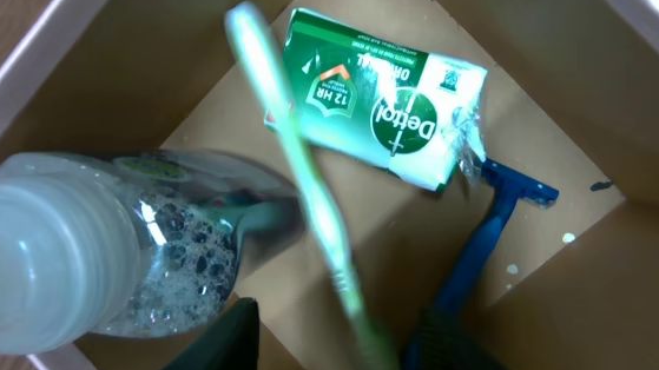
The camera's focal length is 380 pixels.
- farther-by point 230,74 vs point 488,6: 6.2 centimetres
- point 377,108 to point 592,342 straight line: 11.3 centimetres
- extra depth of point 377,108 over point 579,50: 5.2 centimetres
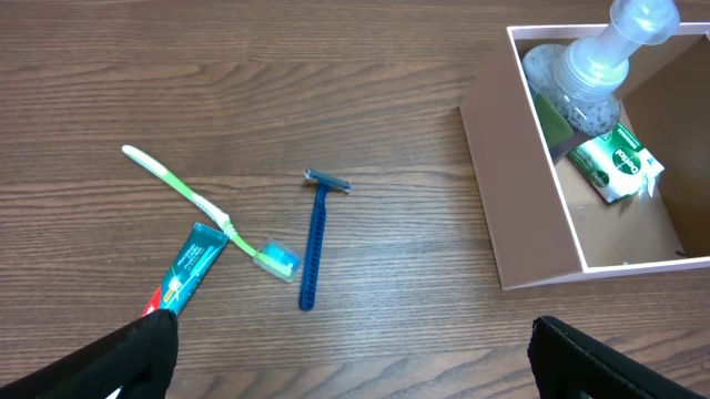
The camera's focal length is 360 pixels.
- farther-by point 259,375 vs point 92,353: 19.7 centimetres
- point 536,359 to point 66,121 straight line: 39.9 centimetres
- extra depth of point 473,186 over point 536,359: 24.1 centimetres
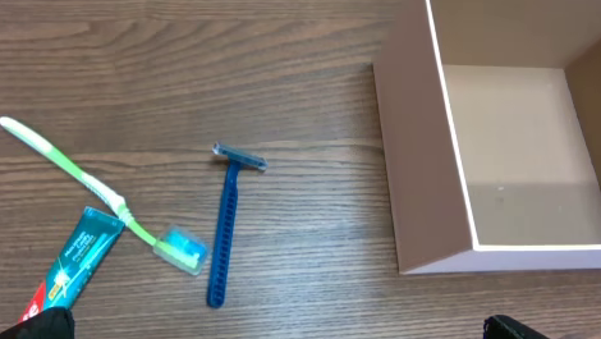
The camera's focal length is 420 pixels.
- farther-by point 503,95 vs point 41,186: 8.6 centimetres
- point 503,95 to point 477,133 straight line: 4.9 centimetres
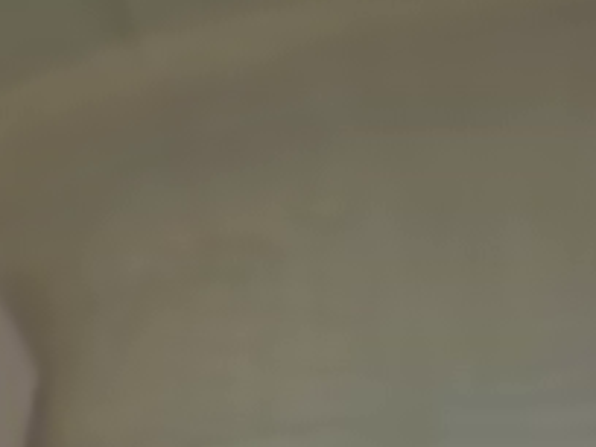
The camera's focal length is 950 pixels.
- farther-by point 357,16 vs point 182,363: 20.4 centimetres
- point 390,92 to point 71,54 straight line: 24.5 centimetres
